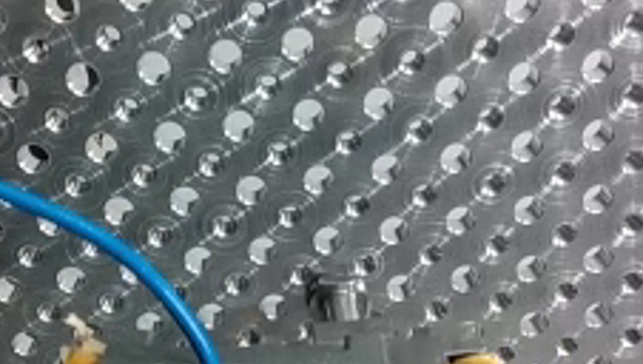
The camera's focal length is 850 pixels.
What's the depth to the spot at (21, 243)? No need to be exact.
~25 centimeters

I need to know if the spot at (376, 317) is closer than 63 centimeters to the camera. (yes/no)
yes

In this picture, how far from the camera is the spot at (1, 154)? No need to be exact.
~24 centimeters

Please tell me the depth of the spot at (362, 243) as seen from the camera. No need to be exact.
~26 centimeters

